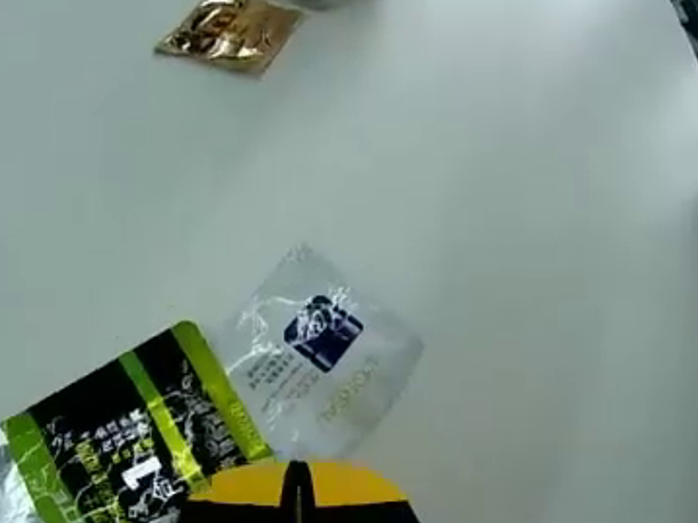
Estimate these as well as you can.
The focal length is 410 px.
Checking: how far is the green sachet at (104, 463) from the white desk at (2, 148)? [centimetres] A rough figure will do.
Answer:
16 cm
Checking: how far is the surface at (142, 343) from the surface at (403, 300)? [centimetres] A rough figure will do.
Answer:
10 cm
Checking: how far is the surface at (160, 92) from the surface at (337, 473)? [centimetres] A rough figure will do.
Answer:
18 cm
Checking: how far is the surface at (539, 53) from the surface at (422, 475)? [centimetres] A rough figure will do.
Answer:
26 cm
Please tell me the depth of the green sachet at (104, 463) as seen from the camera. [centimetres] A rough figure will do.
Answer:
12 cm
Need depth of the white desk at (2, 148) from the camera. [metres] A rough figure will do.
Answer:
0.15 m
